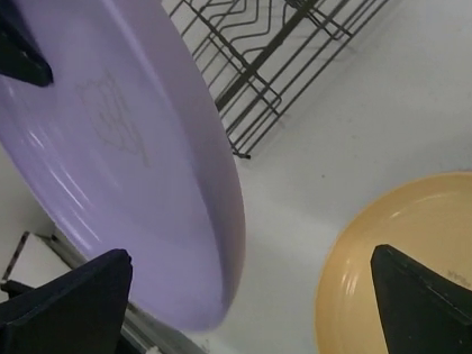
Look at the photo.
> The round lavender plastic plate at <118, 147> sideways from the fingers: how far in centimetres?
left by 6.4
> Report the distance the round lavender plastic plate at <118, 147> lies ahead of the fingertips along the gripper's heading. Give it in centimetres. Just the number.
7.2
